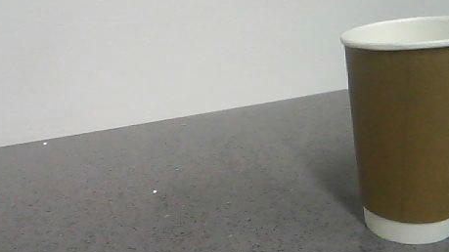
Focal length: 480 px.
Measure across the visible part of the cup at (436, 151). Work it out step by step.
True size: about 14.5 cm
Opposite edges: (419, 17), (447, 235)
Apparent size = sqrt((447 - 419)^2 + (235 - 17)^2) = 220 px
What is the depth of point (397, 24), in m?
0.326
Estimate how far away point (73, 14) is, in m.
0.589
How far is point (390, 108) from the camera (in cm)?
28.0
